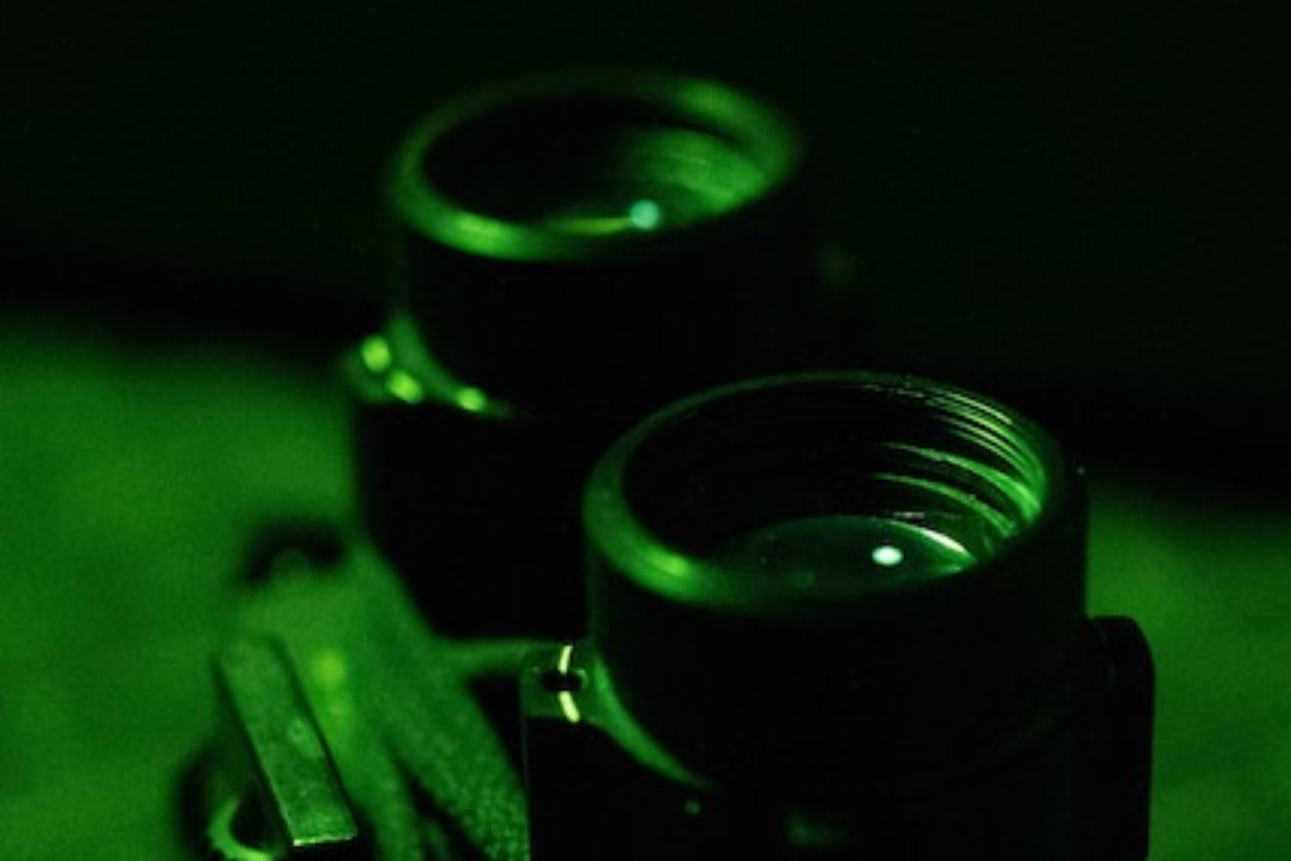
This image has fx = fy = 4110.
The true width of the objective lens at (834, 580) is 4.3 centimetres.
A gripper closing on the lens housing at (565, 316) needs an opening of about 3.7 centimetres.
